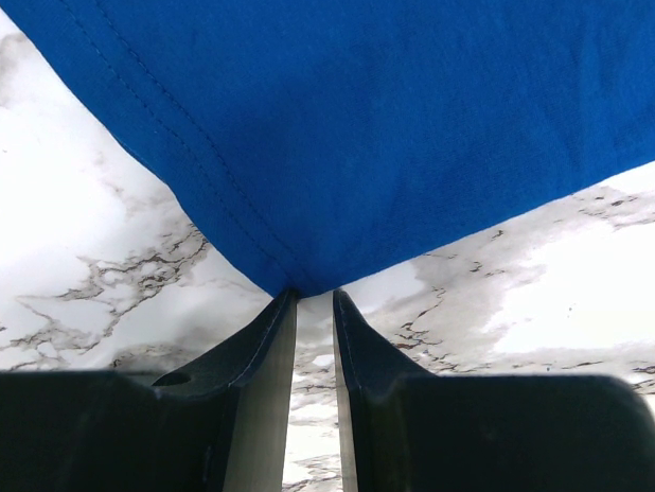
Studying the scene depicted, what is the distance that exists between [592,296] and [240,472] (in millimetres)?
128

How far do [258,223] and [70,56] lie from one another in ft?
0.224

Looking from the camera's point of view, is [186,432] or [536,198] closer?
[186,432]

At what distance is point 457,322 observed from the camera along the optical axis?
15.1 cm

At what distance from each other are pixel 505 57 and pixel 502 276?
0.228 feet

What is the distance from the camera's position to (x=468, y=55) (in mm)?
100

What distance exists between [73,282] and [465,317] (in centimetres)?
15.0

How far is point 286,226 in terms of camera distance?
134 millimetres

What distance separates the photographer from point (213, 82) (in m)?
0.112

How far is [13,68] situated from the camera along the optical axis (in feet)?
0.381

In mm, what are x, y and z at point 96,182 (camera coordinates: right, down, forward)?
(-75, -20, 134)

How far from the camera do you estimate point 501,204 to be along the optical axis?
4.71 inches

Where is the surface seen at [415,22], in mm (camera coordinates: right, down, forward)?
(21, -52, 97)

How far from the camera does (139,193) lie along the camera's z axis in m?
0.135

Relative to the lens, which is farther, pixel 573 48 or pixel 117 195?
pixel 117 195

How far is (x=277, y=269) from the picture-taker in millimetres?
144

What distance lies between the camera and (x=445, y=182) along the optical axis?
0.118 m

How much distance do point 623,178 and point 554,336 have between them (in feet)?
0.206

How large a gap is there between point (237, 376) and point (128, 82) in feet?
0.290

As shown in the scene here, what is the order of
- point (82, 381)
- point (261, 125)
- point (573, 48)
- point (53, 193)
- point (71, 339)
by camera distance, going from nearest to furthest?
point (82, 381) < point (573, 48) < point (261, 125) < point (53, 193) < point (71, 339)

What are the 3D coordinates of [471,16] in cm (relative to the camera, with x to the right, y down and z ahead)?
(3.3, -5.3, 9.5)

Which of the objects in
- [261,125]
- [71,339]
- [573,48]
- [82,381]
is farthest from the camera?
[71,339]

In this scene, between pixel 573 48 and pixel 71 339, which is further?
pixel 71 339
